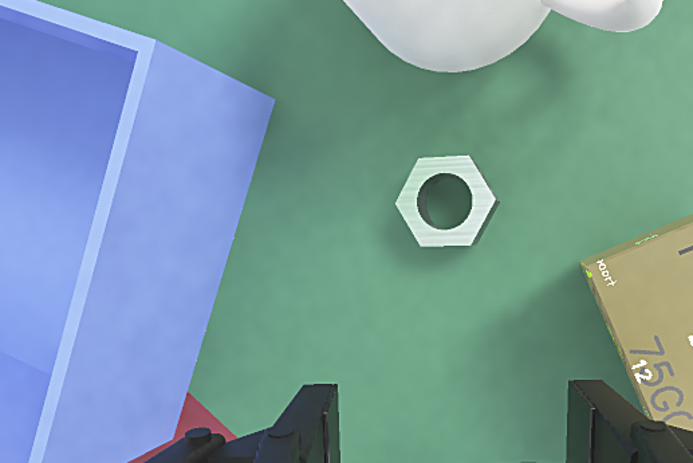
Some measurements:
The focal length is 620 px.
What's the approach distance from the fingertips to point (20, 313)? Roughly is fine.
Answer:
14 cm
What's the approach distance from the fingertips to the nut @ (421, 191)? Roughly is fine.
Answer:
9 cm
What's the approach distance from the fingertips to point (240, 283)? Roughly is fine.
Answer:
12 cm
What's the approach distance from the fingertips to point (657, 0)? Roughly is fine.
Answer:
4 cm
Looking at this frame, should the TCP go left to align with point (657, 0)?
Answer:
no
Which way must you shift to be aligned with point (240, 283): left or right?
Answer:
left
